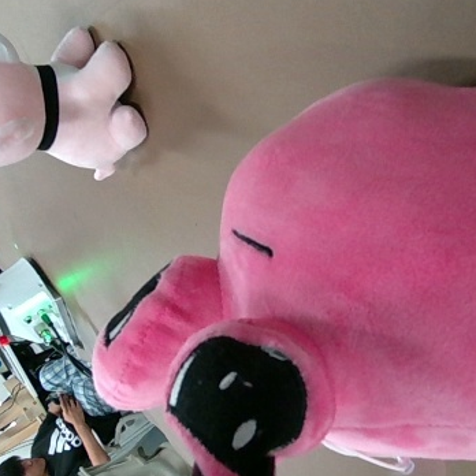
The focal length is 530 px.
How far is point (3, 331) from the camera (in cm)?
113.5
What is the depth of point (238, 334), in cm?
13.2
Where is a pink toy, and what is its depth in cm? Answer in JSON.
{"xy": [475, 285], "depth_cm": 14.8}
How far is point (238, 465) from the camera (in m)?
0.12
